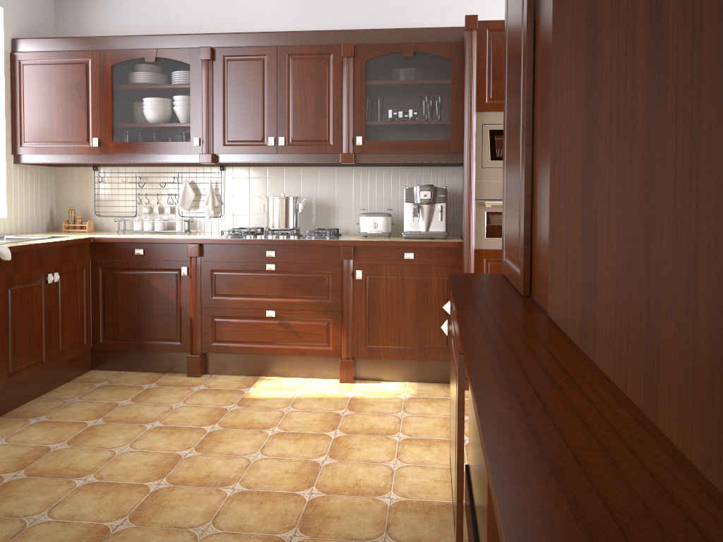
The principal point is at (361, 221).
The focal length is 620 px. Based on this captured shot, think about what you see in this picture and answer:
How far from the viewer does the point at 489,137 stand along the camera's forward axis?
3.45 metres

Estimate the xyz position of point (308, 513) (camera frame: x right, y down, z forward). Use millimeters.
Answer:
(-175, 974, 2078)

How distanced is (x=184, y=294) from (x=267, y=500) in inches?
68.8

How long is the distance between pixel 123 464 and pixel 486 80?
2566 millimetres

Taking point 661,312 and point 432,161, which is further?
point 432,161

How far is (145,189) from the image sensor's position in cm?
428

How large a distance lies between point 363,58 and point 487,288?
220cm

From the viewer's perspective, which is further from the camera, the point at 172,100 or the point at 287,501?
the point at 172,100

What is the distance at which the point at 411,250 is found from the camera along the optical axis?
3508 mm

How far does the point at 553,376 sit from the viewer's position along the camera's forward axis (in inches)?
35.1

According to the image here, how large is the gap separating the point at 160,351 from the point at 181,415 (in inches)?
30.9

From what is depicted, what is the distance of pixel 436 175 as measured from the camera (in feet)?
13.3

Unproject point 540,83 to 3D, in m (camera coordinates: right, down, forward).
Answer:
(0.43, -0.33, 1.49)

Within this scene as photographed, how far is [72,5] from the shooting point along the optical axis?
429cm

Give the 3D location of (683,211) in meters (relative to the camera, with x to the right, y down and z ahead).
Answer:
(0.69, -0.02, 1.34)

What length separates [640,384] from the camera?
136cm

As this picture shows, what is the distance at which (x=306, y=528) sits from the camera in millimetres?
1980

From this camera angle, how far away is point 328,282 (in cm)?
358

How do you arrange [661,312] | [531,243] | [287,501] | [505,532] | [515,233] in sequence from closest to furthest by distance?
[505,532] < [661,312] < [531,243] < [515,233] < [287,501]

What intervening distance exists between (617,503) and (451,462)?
1.48m

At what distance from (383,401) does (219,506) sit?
4.09 ft

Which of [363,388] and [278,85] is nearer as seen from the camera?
[363,388]

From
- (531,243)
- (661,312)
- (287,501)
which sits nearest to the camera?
(661,312)
